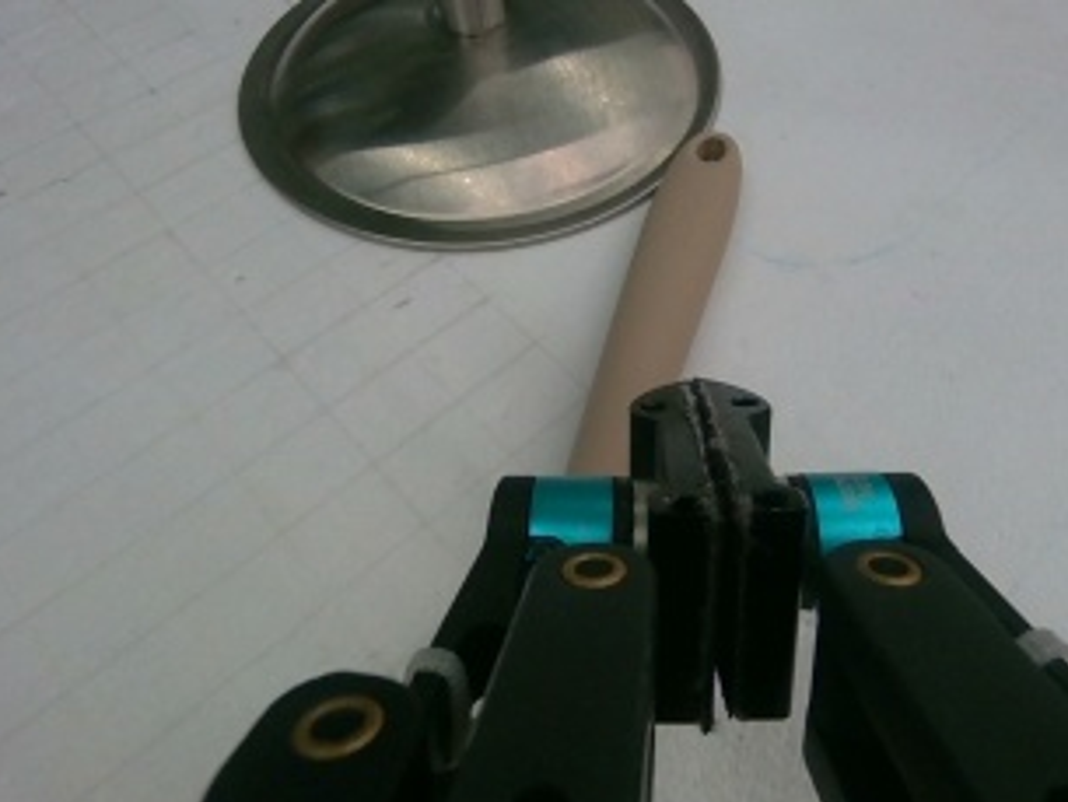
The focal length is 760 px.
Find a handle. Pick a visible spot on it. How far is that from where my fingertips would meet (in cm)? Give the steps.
Where the fingertips would meet: pixel (672, 463), depth: about 11.2 cm
Handle: pixel (691, 211), depth: about 19.3 cm
Ahead = object depth - fingertip depth = 19.3 - 11.2 = 8.1 cm
Right of the fingertips: about 1.1 cm
Down from the fingertips: about -5.9 cm
Total distance = sqrt(ahead^2 + right^2 + down^2) = sqrt(8.1^2 + 1.1^2 + (-5.9)^2) = 10.1 cm
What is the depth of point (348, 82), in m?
0.229
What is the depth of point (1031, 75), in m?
0.241
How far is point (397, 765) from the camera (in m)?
0.050
